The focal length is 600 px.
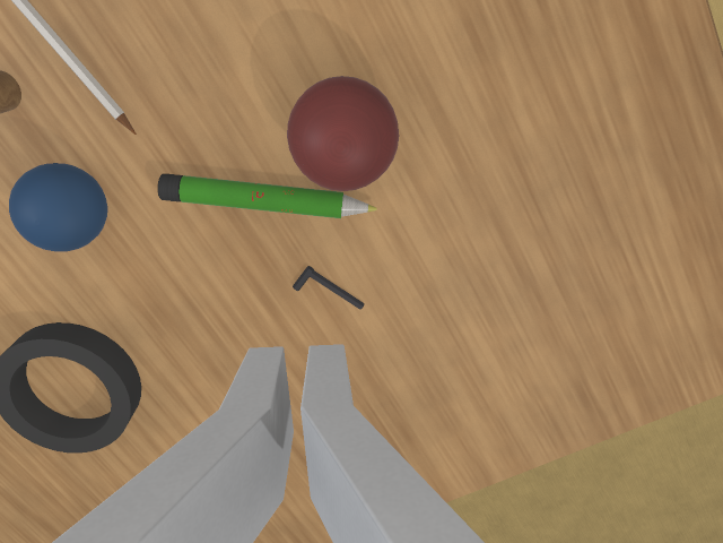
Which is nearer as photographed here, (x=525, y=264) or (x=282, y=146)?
(x=282, y=146)

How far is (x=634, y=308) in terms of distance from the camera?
0.439m

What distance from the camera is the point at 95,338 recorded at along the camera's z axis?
447 millimetres

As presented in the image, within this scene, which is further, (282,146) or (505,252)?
(505,252)

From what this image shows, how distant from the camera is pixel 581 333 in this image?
449mm

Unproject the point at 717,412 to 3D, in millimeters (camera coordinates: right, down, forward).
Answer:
(798, 315, 1333)

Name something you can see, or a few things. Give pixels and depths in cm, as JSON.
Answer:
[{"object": "hex key", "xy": [328, 284], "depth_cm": 42.9}, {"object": "pencil", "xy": [72, 62], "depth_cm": 36.6}, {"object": "ball", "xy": [342, 134], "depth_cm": 32.3}, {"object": "marker", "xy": [259, 196], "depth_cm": 39.0}]

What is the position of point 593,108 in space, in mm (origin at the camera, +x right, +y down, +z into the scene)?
(148, -104, 380)

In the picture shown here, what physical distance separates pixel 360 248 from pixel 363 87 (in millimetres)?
124

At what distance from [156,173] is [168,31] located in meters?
0.092

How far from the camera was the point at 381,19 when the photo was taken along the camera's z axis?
1.181 ft

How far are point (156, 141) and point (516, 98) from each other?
0.774 feet

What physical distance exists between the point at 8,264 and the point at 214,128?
7.39 inches

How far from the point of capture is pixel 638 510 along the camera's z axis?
4.788 ft

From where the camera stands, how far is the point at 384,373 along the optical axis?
18.38 inches

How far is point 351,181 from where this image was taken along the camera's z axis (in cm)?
34.2

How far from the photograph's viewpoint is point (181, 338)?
45.6 centimetres

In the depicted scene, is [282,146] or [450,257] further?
[450,257]
